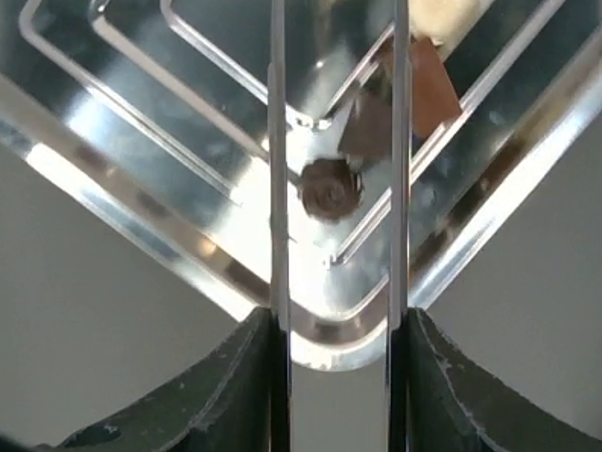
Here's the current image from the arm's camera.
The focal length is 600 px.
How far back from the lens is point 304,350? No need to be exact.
Roughly 28 centimetres

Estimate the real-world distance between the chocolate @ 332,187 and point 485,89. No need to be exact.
Roughly 8 centimetres

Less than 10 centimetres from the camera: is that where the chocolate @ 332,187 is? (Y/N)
N

